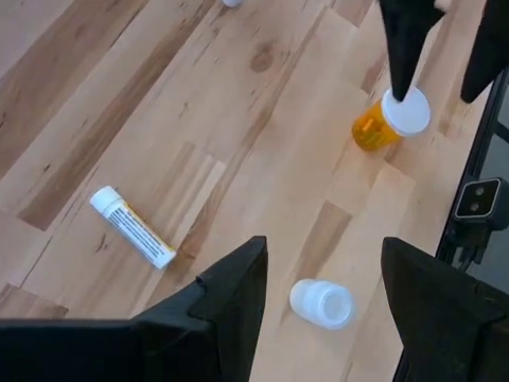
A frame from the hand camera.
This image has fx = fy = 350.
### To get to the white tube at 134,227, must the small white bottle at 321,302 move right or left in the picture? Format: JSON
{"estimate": "left"}

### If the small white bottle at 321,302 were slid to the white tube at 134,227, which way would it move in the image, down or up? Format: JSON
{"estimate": "up"}

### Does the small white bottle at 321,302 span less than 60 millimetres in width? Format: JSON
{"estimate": true}

